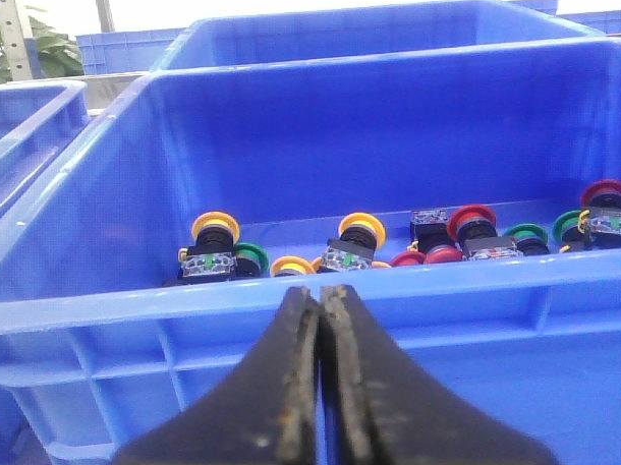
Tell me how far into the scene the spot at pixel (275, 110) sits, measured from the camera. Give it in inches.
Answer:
17.5 inches from the camera.
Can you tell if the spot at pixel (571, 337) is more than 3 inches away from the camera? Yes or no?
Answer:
yes
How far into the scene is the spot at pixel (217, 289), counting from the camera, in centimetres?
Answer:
It's roughly 17.0 centimetres from the lens.
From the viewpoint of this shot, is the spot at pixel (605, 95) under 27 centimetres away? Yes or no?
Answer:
no
